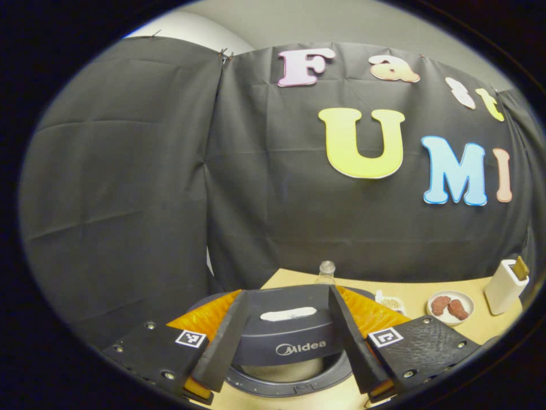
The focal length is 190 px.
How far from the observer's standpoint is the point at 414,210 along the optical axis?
556 mm

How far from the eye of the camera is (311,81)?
0.656 m

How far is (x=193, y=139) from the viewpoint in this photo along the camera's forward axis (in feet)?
2.544

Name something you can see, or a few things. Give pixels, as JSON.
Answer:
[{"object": "cooker", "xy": [289, 336]}]

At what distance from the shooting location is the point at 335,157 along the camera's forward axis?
2.088 ft

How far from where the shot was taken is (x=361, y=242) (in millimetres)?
649

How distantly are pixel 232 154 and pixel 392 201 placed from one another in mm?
721

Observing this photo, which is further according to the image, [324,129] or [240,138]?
[240,138]

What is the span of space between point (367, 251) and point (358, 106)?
686 millimetres

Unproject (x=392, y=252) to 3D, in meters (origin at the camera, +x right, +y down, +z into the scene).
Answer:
(0.485, 0.221, 0.602)

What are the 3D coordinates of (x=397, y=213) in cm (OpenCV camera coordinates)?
(48.0, 3.5, 58.6)

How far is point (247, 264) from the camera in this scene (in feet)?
2.819

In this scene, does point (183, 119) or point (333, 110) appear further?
point (183, 119)

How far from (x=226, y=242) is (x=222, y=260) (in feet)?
0.460

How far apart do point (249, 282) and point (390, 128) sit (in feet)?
3.455

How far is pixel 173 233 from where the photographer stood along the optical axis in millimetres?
706

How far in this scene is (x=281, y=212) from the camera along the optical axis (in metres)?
0.751
